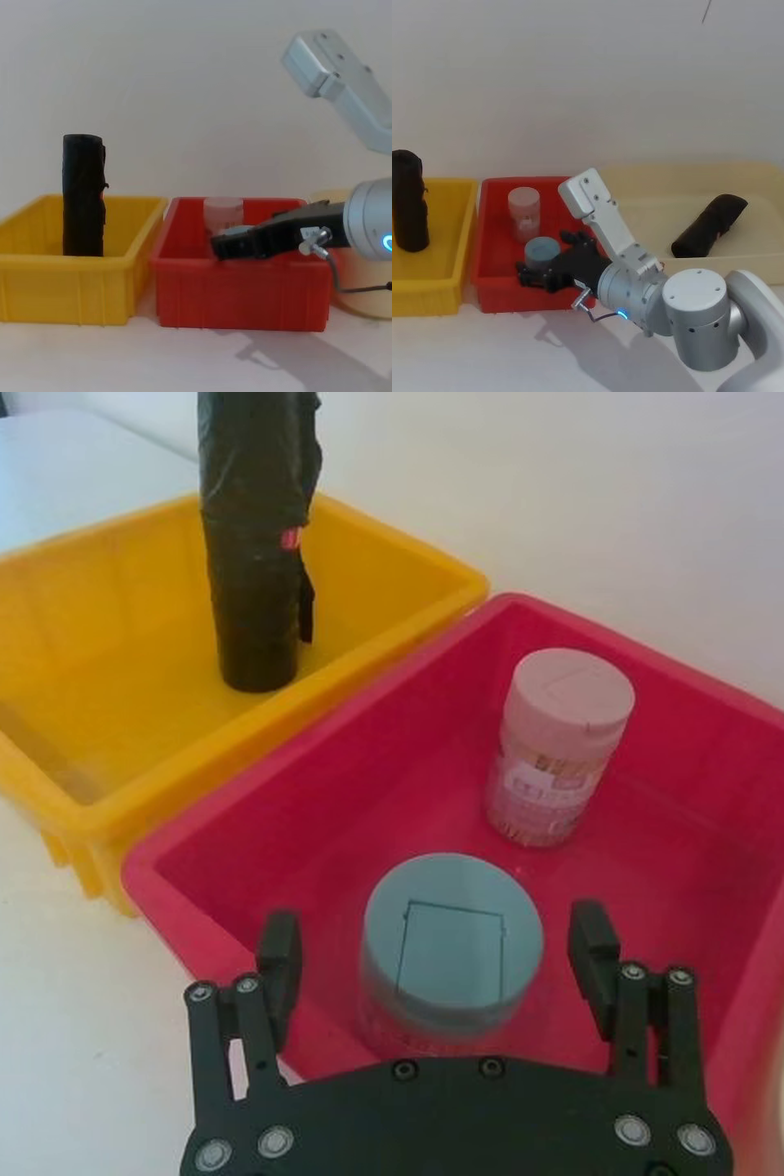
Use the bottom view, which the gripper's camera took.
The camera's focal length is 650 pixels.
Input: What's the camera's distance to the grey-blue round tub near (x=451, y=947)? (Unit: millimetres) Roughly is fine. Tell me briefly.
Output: About 171 mm.
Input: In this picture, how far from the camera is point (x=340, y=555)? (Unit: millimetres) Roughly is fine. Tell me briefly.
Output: It's about 381 mm away.
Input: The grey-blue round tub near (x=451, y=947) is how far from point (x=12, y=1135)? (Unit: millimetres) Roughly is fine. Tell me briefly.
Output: Looks like 158 mm.
